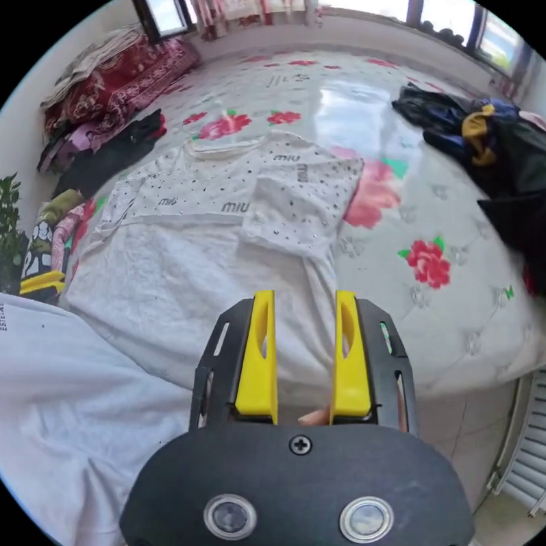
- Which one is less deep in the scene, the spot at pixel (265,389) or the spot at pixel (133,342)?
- The spot at pixel (265,389)
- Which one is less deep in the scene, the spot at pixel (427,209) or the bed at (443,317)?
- The bed at (443,317)
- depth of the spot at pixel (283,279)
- About 241 mm
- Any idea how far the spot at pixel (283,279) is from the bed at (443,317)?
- About 223 mm
